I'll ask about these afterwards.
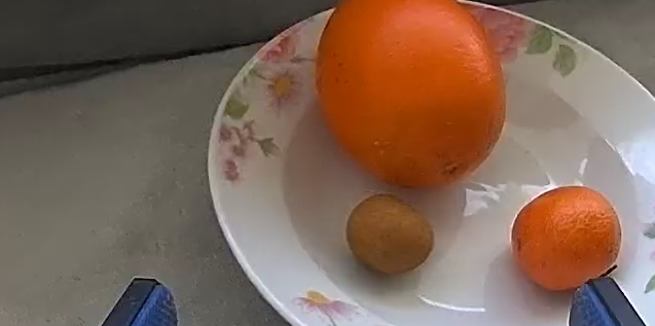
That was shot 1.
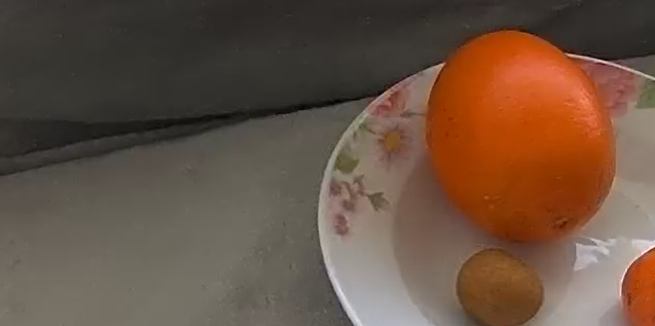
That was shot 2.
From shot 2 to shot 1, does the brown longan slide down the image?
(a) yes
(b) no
b
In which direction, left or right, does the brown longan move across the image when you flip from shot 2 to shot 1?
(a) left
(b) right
a
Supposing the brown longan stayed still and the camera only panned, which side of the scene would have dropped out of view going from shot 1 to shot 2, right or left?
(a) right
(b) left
a
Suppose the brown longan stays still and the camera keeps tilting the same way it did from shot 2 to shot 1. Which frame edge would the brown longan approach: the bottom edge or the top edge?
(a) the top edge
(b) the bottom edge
a
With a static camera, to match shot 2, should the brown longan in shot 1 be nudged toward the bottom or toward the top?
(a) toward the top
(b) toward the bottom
b
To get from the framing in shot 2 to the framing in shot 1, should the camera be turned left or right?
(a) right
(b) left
a
